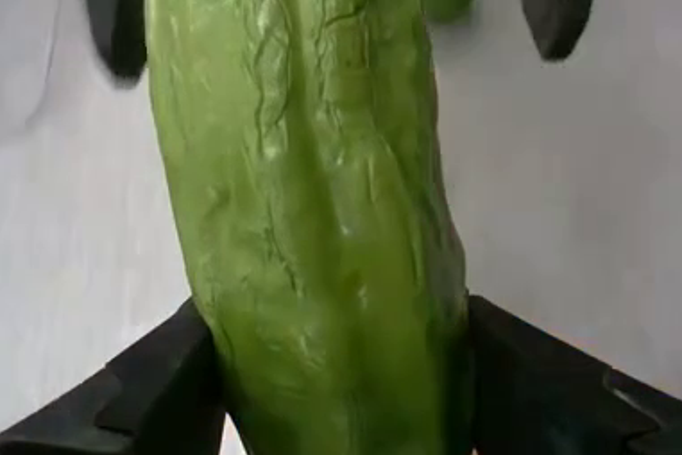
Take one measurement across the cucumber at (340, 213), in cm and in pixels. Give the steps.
True size ≈ 4.2 cm
Edges: (179, 240), (444, 197)
Size in pixels = sqrt((444 - 179)^2 + (240 - 197)^2) = 268 px
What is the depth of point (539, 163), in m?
0.281
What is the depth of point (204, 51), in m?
0.083
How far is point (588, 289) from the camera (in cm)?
24.6
